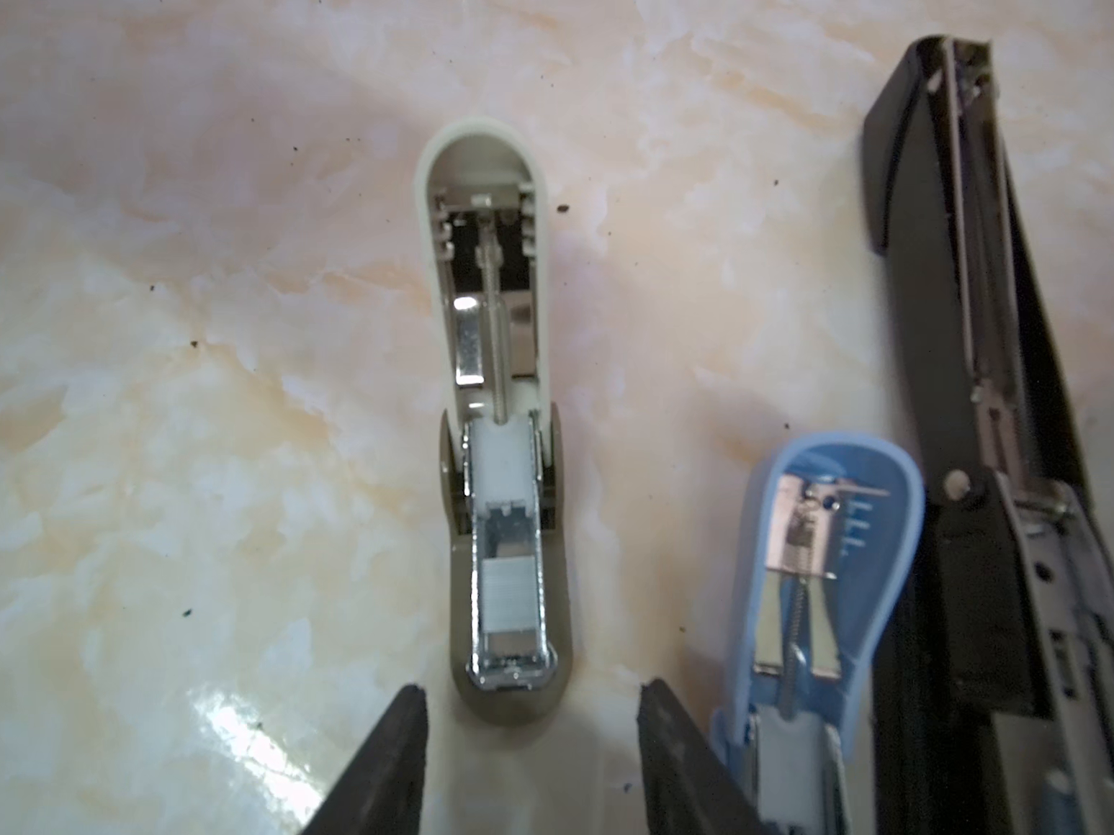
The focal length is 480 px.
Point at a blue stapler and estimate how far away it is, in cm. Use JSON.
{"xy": [834, 499], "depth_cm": 9.0}
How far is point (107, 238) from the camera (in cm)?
15.6
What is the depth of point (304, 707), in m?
0.11
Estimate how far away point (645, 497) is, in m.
0.13
